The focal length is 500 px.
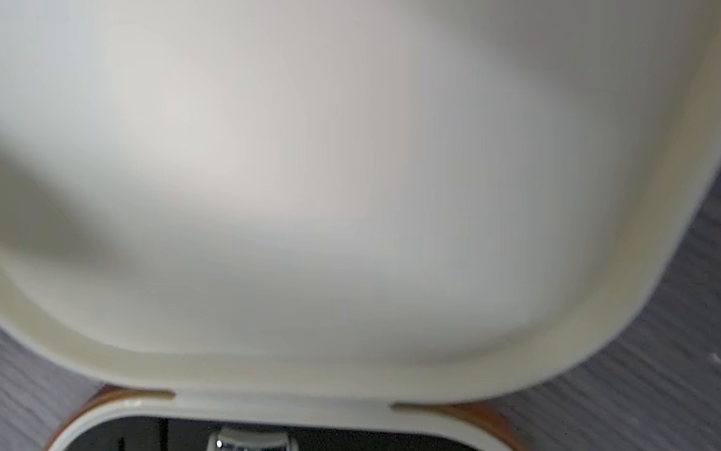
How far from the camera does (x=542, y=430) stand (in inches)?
4.50

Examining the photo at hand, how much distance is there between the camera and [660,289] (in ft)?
0.368

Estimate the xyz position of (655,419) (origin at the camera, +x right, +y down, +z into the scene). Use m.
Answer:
(0.058, 0.037, 0.115)

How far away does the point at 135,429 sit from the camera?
0.088m

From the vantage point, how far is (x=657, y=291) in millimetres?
112

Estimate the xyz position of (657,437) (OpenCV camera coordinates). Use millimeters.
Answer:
(58, 40, 115)

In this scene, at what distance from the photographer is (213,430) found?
0.089m

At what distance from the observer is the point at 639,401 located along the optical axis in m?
0.114

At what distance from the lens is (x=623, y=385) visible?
0.374ft

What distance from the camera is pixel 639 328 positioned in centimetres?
11.3

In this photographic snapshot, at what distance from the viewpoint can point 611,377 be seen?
4.47 inches

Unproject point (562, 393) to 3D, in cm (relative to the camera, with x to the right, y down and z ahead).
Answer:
(4.0, 3.2, 11.3)
